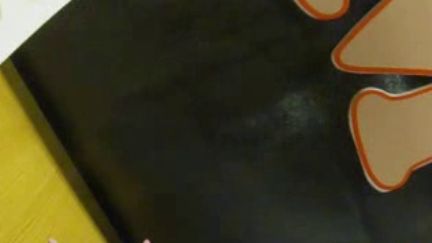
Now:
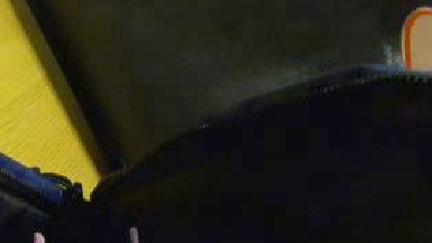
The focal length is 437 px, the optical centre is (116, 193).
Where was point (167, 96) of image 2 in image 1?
[157, 181]
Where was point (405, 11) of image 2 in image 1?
[350, 94]
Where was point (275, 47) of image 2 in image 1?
[241, 137]
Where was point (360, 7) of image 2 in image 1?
[311, 95]
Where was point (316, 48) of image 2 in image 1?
[275, 134]
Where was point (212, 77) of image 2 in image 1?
[192, 164]
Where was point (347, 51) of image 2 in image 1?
[302, 134]
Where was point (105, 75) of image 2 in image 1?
[105, 167]
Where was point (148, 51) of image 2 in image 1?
[138, 147]
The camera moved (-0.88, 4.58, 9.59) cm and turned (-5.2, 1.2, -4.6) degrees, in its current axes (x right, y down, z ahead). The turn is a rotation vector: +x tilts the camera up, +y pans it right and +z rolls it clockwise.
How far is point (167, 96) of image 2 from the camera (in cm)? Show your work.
Match in image 1: (157, 181)
Lens distortion: too large to triangulate
Depth ≈ 39.5 cm
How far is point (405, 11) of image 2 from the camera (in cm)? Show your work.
Match in image 1: (350, 94)
Lens distortion: too large to triangulate
Depth ≈ 28.2 cm
